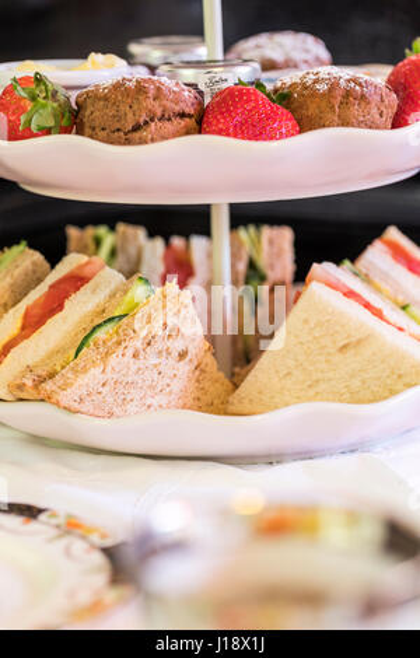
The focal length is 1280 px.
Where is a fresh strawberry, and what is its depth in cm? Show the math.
Location: (249, 115)
Edges: (206, 109), (297, 123)
Apparent size = sqrt((297 - 206)^2 + (123 - 109)^2) = 92 px
True size ≈ 4.5 cm
Distance from the camera = focal length * true size / apparent size = 1280 * 4.5 / 92 = 62.6 cm
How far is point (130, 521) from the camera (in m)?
0.59
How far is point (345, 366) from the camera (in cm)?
65.7
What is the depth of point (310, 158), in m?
0.60
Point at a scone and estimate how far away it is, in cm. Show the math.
Location: (139, 111)
Edges: (79, 114), (203, 108)
Apparent size = sqrt((203 - 79)^2 + (114 - 108)^2) = 124 px
True size ≈ 6.0 cm
Distance from the camera = focal length * true size / apparent size = 1280 * 6.0 / 124 = 61.9 cm
